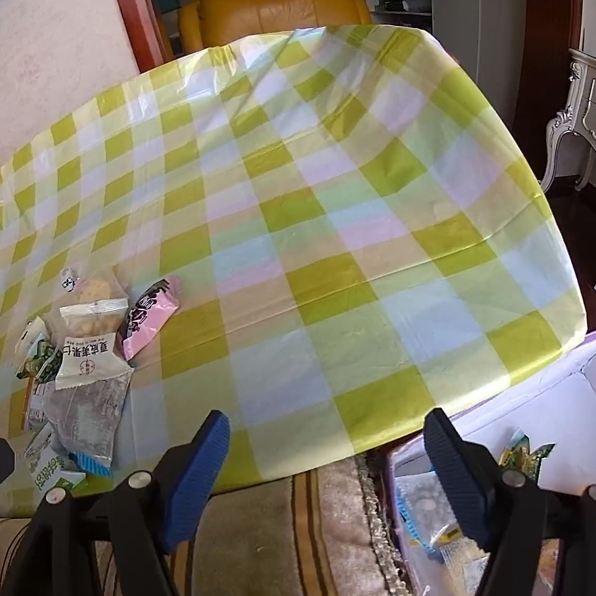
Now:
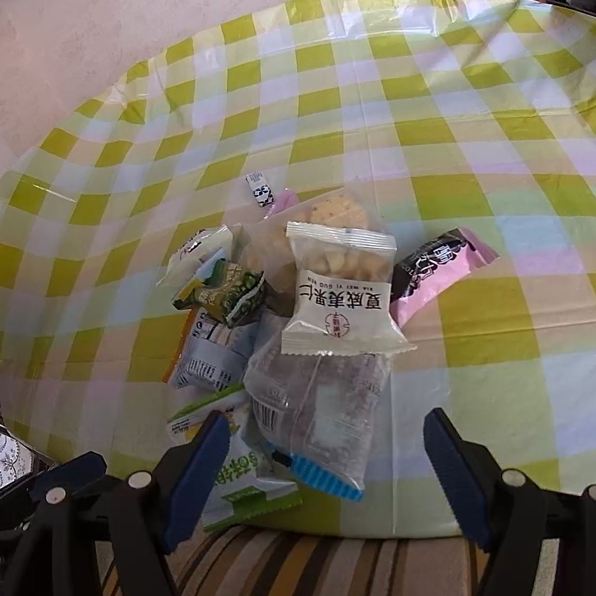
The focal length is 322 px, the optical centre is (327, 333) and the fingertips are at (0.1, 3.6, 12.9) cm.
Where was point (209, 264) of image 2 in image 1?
[34, 345]
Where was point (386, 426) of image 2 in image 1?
[130, 426]
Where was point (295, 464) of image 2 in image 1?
[78, 458]
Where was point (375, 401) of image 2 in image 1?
[110, 409]
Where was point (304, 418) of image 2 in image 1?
[70, 426]
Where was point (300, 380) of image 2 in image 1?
[66, 404]
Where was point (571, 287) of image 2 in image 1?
[266, 290]
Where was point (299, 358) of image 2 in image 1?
[64, 391]
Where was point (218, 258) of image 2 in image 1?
[39, 339]
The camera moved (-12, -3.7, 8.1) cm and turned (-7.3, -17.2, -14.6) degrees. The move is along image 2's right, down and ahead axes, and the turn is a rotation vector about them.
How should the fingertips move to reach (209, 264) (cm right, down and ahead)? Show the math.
Match in image 1: (34, 345)
Lens distortion: too large to triangulate
Depth ≈ 20.5 cm
Right of the camera ≈ -8.0 cm
Down from the camera ≈ -4.7 cm
From the fingertips = (right, down, depth) - fingertips = (-8.0, -4.7, 20.5) - (0.1, 3.6, 12.9) = (-8.1, -8.3, 7.6) cm
Between the fingers? no
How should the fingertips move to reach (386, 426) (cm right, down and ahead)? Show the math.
Match in image 1: (130, 426)
Lens distortion: too large to triangulate
Depth ≈ 15.9 cm
Right of the camera ≈ 3.1 cm
Down from the camera ≈ 4.8 cm
From the fingertips = (right, down, depth) - fingertips = (3.1, 4.8, 15.9) - (0.1, 3.6, 12.9) = (3.0, 1.2, 3.0) cm
Between the fingers? no
